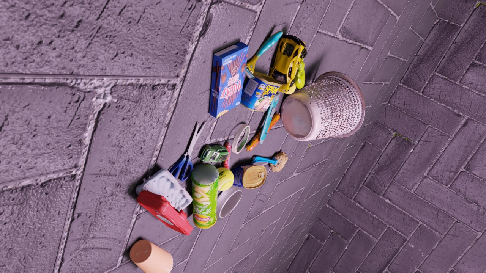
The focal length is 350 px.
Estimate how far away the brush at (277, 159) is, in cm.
125.0
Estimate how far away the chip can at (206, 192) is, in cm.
93.8
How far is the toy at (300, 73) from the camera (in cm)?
102.5
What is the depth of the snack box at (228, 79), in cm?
76.5
